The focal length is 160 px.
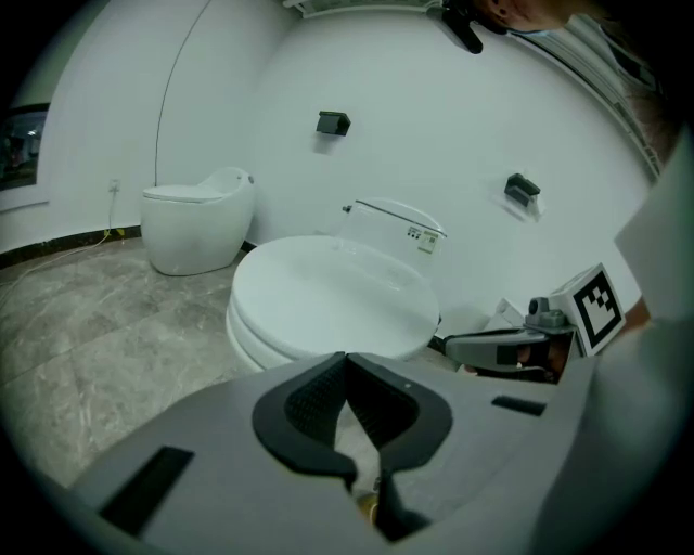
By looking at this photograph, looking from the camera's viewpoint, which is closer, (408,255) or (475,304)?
(408,255)

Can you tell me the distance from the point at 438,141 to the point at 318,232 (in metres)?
0.895

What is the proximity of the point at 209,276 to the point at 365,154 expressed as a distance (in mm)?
1157

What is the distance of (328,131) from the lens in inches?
30.19

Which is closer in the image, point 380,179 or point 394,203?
point 394,203

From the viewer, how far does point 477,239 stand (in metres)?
0.738

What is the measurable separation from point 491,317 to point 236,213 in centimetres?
161.8

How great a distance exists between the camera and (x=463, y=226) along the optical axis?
751 millimetres

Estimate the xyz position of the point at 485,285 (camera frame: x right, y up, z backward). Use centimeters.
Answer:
(78.4, -6.6, -76.9)

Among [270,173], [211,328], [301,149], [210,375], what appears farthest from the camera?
[270,173]

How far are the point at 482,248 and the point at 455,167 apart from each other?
0.464 m

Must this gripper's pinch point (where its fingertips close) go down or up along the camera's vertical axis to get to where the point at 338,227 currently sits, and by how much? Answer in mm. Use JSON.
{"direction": "up", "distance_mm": 338}

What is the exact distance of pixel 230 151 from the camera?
1100 millimetres

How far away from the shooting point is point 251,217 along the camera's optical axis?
94.0cm

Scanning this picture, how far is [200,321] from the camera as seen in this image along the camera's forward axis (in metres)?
0.532

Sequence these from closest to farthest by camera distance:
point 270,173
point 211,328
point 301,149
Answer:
1. point 211,328
2. point 301,149
3. point 270,173

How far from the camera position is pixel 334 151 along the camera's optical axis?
0.870 meters

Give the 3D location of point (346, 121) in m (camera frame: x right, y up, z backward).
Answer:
(-0.006, 0.914, -0.770)

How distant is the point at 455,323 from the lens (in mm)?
862

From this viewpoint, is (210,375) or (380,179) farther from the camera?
(380,179)

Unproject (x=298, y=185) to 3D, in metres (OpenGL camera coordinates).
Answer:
(-0.324, 0.588, -0.989)

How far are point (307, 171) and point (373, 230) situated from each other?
71.8 cm

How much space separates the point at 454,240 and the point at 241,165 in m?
1.690

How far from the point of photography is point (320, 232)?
1.010m

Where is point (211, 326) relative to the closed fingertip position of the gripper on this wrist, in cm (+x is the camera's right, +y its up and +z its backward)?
(-56.1, -16.3, -42.9)

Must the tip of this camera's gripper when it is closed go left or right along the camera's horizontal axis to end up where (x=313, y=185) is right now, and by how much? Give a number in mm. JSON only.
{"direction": "left", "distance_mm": 221}

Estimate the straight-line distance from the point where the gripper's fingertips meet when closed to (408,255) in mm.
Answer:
505
